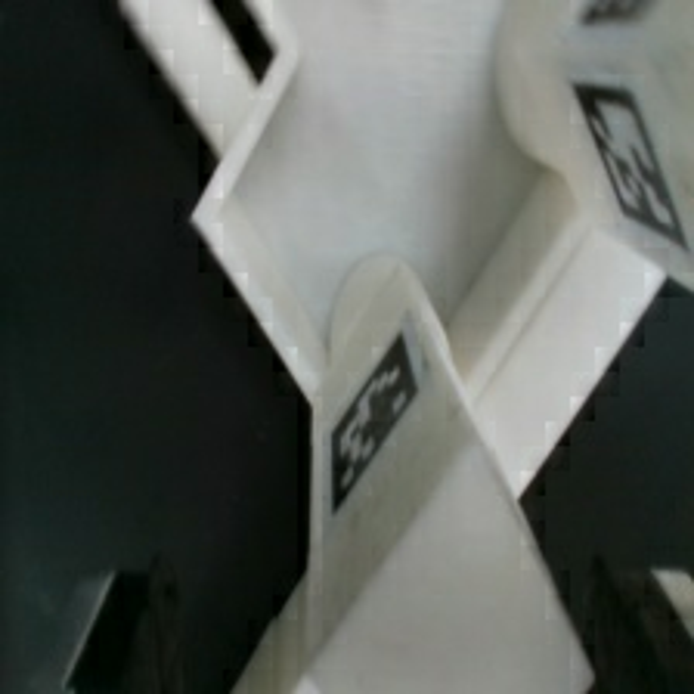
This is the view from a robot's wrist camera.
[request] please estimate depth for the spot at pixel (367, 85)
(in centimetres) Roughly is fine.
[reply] About 14 cm.
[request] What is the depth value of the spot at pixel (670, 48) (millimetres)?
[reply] About 67 mm.
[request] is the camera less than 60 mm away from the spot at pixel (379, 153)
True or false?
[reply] False.
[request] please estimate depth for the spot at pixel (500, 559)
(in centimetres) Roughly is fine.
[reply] About 7 cm.
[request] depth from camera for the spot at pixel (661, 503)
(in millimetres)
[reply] About 173 mm.
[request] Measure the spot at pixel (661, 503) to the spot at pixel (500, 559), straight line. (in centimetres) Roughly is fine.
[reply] About 14 cm.
